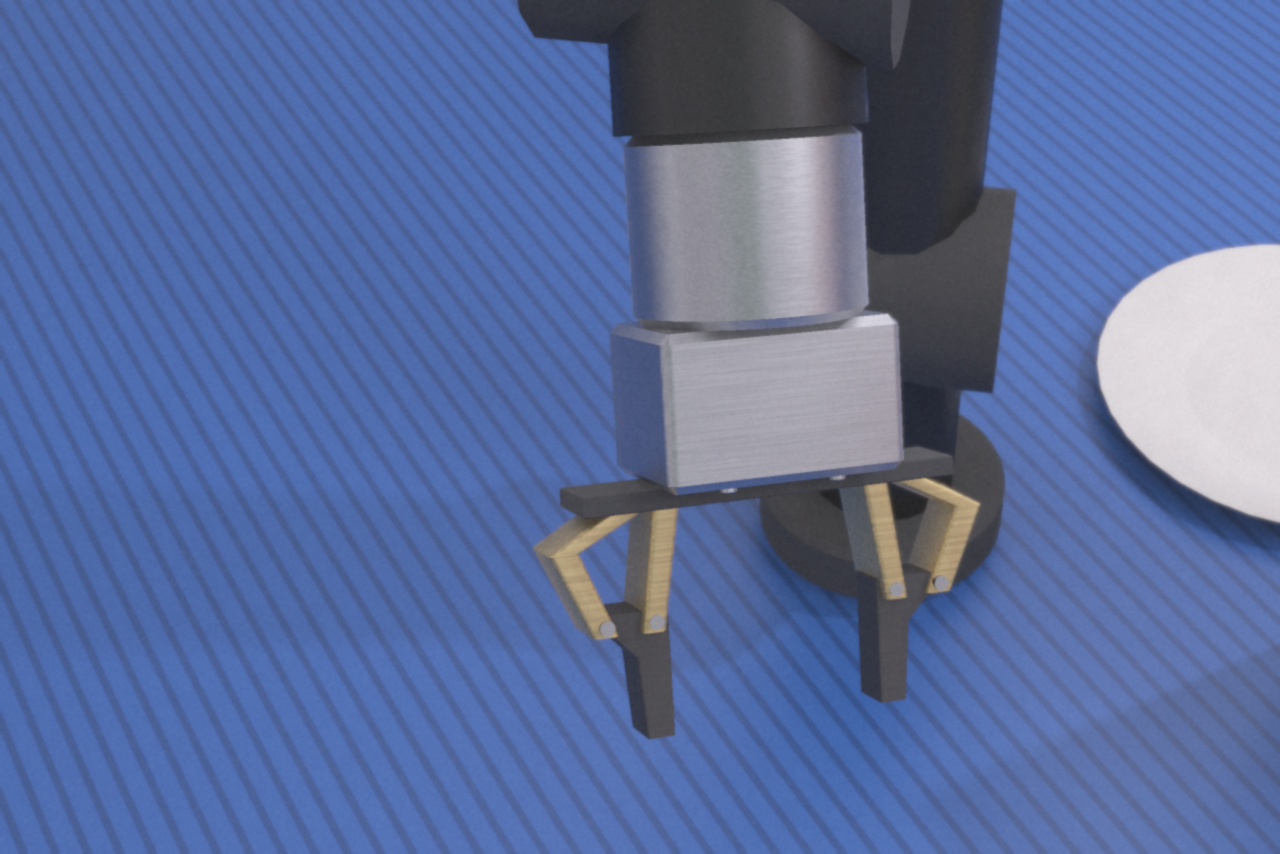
Q1. If you stretched a string from the spot at (443,28) straight to the spot at (788,291), how long would it be, in cm? Tell me briefly.
A1. 93.6 cm

Q2. Could you tell me how far apart the spot at (873,223) and the spot at (817,526) really are, in cm? Tell me briefly.
A2. Around 18.2 cm.

Q3. What distance is the spot at (873,223) from the camera at, in cm? Tell me briefly.
A3. Its depth is about 96.5 cm.

Q4. is the spot at (443,28) behind the spot at (1000,283) depth-wise
Return a boolean.
A4. True

Q5. how far away is the spot at (873,202) from the camera in this shot
In cm, please. Tell me briefly.
A5. Looks like 96.0 cm.

Q6. Along the viewing direction, how far away is the spot at (788,291), in cm? Tell me briefly.
A6. Roughly 59.0 cm.

Q7. What's the range from the camera to the spot at (810,513), in cm? Tell me briefly.
A7. 108.4 cm, roughly.

Q8. From this vantage point, how far off is the spot at (817,526), in cm? Tell me briefly.
A8. It's roughly 107.7 cm from the lens.

